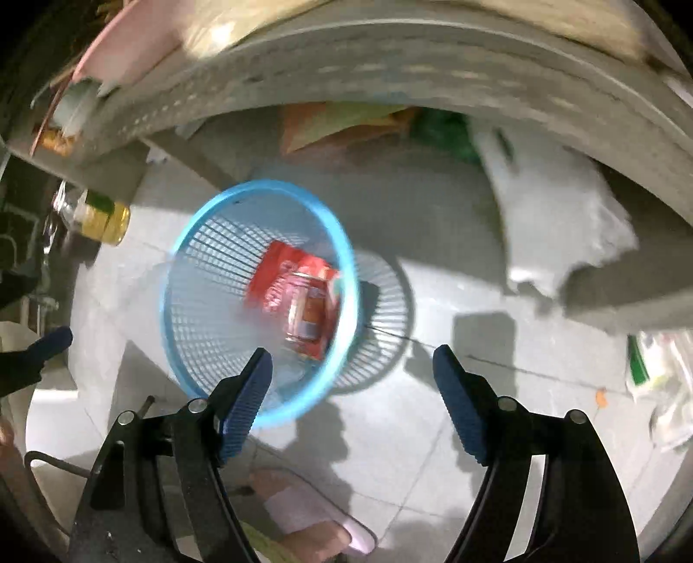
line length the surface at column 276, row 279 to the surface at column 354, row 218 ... 182 millimeters.
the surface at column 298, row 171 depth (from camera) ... 533 millimeters.
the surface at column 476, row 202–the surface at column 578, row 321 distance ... 287 millimeters.
